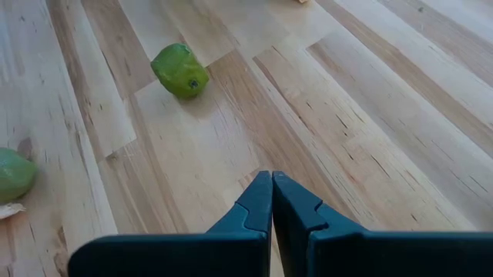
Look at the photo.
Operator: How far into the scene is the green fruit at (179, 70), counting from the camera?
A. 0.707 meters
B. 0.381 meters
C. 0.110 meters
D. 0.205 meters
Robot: D.
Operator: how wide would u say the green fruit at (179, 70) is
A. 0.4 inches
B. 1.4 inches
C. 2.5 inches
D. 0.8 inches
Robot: B.
